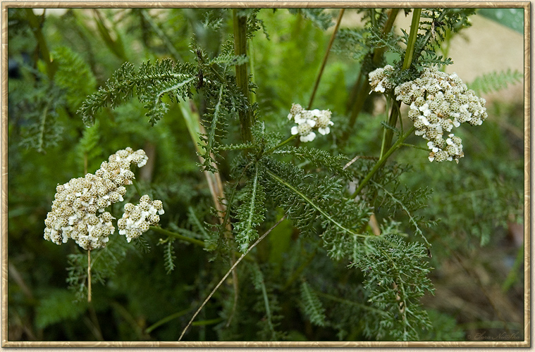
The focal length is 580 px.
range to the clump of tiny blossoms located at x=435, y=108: 254 mm.
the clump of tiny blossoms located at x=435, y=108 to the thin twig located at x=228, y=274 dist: 120 mm.
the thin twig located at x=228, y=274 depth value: 267 mm.
